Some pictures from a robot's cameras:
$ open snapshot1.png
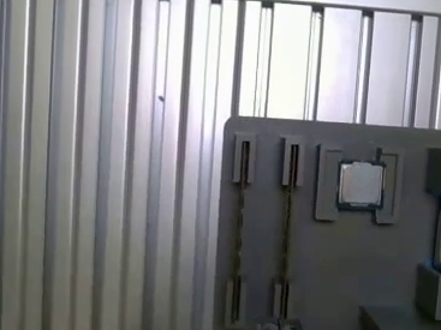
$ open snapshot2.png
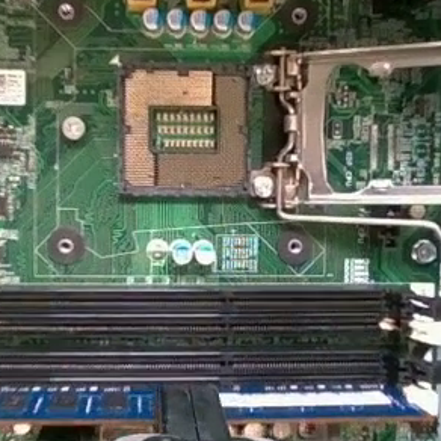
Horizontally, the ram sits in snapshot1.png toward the right.
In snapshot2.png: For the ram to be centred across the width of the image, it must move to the right.
